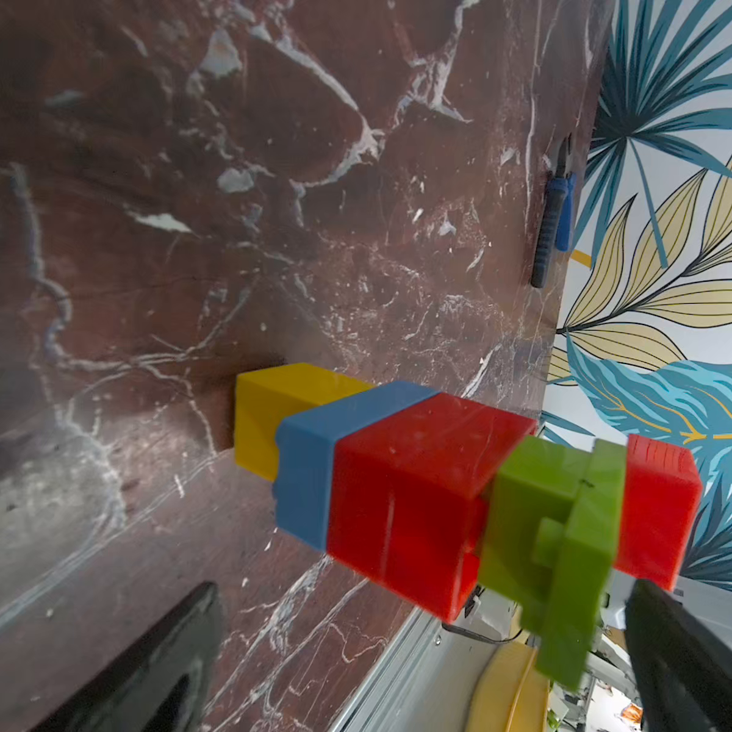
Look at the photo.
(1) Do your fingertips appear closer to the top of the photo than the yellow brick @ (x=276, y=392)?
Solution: No
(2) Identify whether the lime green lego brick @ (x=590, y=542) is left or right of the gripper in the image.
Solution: Right
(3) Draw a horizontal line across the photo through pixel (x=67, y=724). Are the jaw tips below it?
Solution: No
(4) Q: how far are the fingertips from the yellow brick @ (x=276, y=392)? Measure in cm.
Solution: 7.7 centimeters
